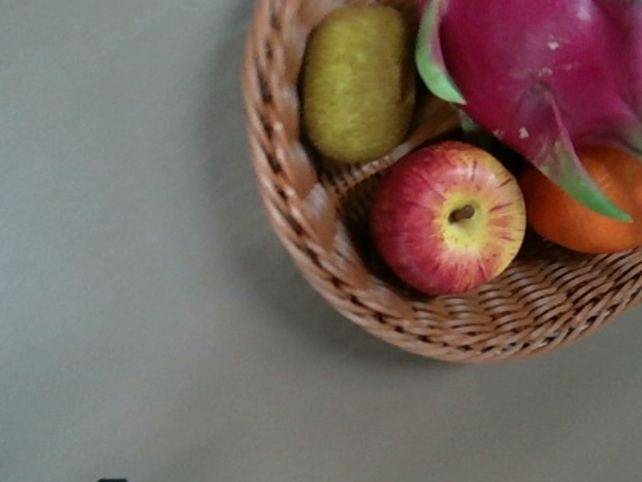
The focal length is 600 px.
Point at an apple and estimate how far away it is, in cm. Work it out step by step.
Position in the image: (447, 216)
Edges: (393, 272), (501, 164)
Size in the image = √((501 - 393)² + (272 - 164)²) = 153 px
Physical size ≈ 6.8 cm
Distance from the camera = focal length × physical size / size in the image = 600 × 6.8 / 153 = 26.7 cm
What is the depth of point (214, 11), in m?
0.294
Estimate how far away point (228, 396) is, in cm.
33.6
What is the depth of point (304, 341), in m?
0.339
